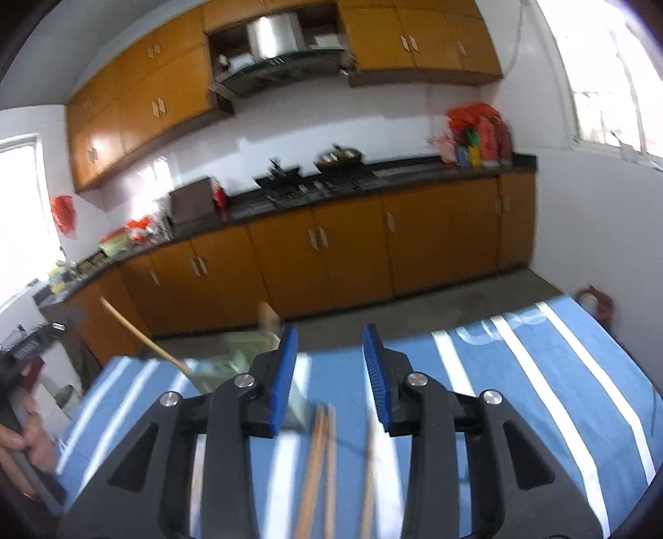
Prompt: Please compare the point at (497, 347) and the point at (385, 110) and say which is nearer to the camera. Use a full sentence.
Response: Between the point at (497, 347) and the point at (385, 110), the one closer to the camera is the point at (497, 347).

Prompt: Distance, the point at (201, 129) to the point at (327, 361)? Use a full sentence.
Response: The vector from the point at (201, 129) to the point at (327, 361) has a length of 2.0 m.

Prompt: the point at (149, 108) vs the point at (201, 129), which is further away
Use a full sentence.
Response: From the camera's viewpoint, the farther of the point at (149, 108) and the point at (201, 129) is the point at (201, 129).

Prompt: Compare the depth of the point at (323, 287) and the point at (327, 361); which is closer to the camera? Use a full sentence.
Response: In the depth comparison of the point at (323, 287) and the point at (327, 361), the closer one is the point at (327, 361).

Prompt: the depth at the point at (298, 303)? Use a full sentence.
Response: The point at (298, 303) appears at a camera distance of 1.6 m.

